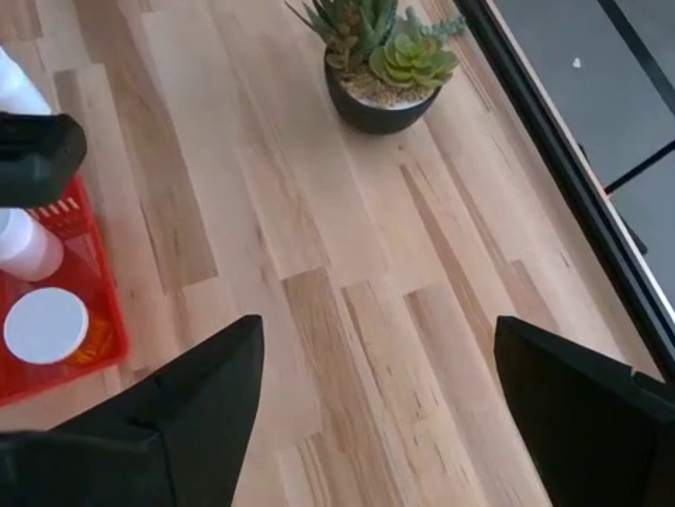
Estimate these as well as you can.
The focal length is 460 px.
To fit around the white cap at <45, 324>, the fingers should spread 1.9 in.
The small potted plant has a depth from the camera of 14.1 in.
